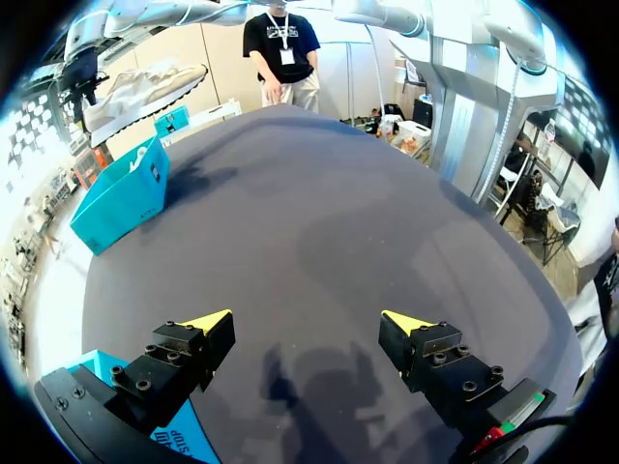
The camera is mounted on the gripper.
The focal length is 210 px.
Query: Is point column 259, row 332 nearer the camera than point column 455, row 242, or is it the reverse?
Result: Point column 259, row 332.
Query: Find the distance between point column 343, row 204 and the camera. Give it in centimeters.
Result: 37 cm.
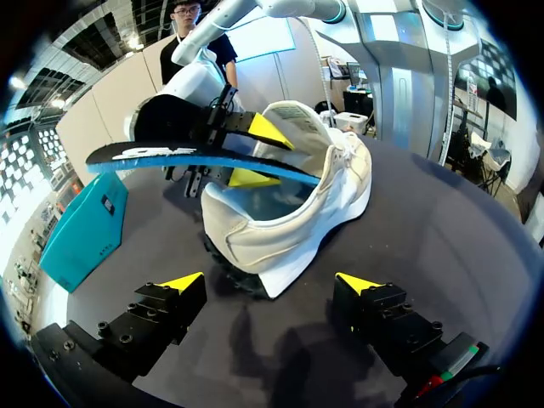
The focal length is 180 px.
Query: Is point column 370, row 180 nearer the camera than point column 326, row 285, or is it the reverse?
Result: Point column 326, row 285.
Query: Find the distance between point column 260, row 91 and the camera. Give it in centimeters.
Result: 201 cm.
